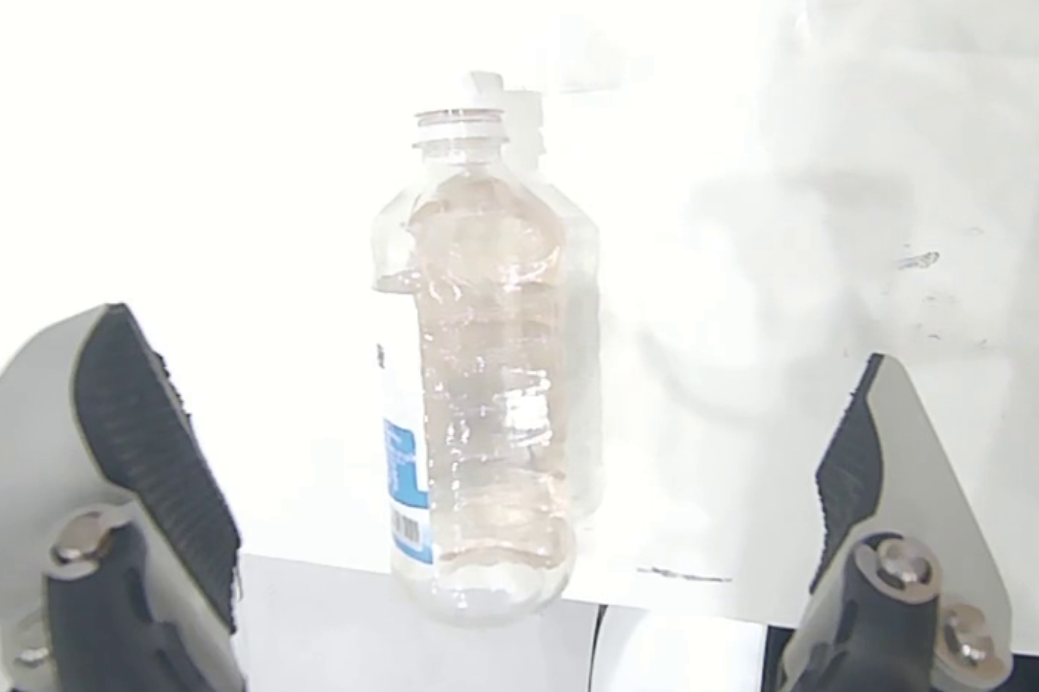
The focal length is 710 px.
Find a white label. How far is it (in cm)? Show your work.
Pixel: (400, 345)
Edges: (395, 294), (410, 561)
Size in the image = √((410 - 395)² + (561 - 294)²) = 267 px
Real size ≈ 9.0 cm
Depth = focal length × real size / size in the image = 710 × 9.0 / 267 = 23.9 cm
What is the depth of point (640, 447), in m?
0.274
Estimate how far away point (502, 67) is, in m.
0.252
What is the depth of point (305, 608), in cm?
111.7
